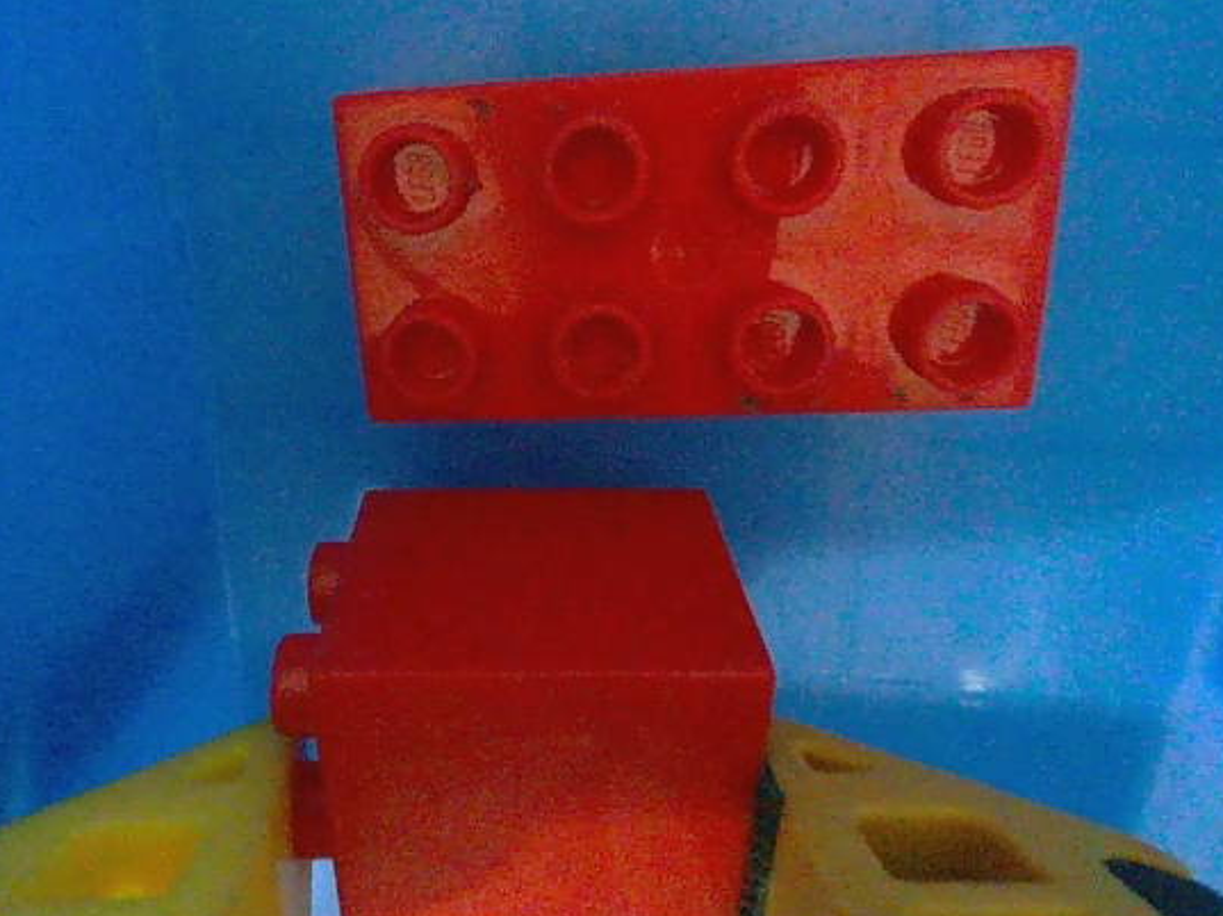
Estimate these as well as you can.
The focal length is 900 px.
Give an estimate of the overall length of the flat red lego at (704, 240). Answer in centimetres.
6.3 cm
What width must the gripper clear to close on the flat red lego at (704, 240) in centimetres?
3.1 cm
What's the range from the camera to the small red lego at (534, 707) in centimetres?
7.3 cm
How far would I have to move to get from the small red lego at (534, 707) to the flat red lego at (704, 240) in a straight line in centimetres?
4.4 cm
